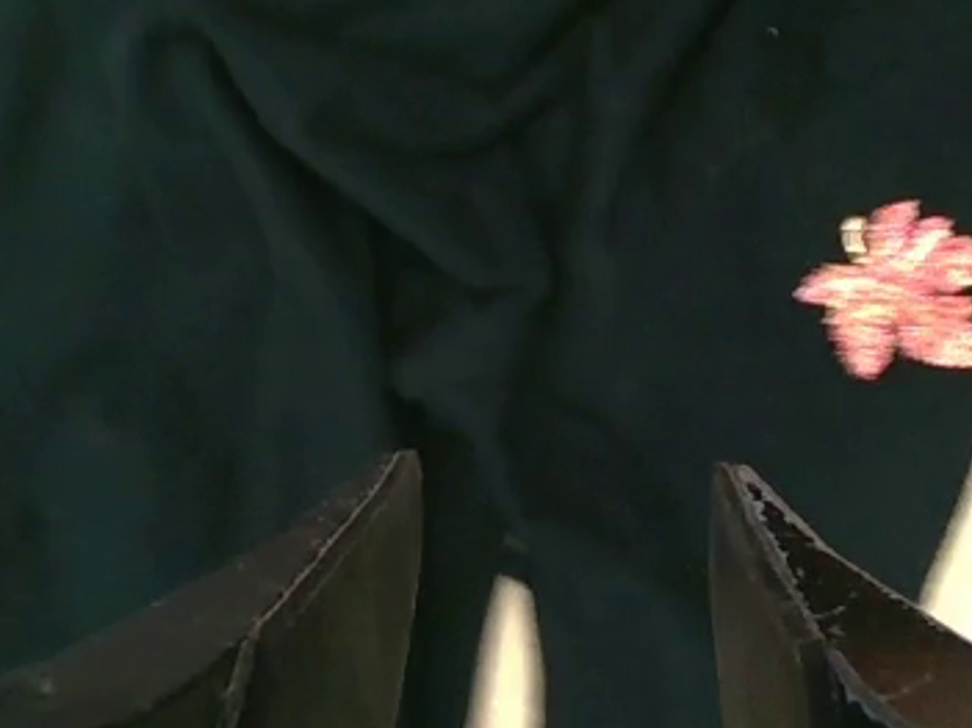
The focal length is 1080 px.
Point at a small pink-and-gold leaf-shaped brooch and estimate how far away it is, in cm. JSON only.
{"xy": [895, 303], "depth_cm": 26.2}
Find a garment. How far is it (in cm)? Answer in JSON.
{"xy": [114, 239], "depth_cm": 26.0}
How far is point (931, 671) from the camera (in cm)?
7.9
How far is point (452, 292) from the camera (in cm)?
24.5
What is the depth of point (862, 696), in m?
0.072
